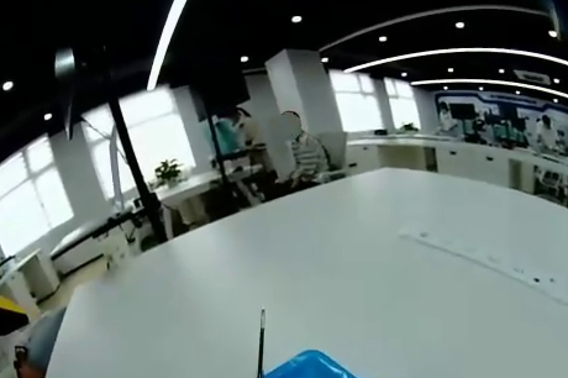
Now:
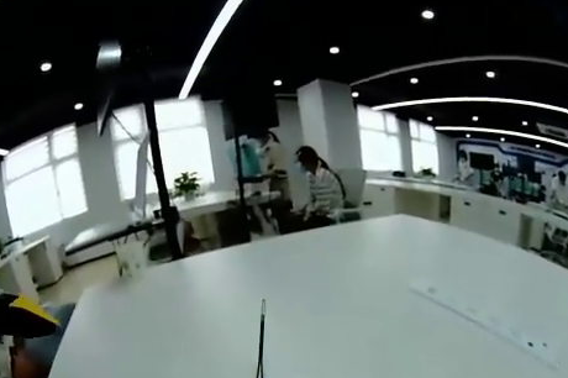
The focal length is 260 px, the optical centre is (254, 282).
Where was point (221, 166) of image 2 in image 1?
[200, 149]
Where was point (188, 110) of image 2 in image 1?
[158, 100]
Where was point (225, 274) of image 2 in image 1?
[211, 249]
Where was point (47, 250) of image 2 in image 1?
[40, 262]
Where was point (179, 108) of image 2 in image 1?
[149, 99]
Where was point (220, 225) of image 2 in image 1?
[206, 206]
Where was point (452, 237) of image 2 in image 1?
[441, 183]
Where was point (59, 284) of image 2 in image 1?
[57, 294]
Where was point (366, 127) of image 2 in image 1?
[341, 91]
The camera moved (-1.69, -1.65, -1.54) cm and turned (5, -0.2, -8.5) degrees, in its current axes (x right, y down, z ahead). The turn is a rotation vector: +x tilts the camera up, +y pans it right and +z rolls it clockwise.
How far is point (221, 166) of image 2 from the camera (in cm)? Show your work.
Match in image 1: (200, 149)
Lens distortion: too large to triangulate
Estimated depth ≈ 399.0 cm
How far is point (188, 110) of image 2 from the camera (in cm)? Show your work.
Match in image 1: (158, 100)
Lens distortion: too large to triangulate
Estimated depth ≈ 347.3 cm
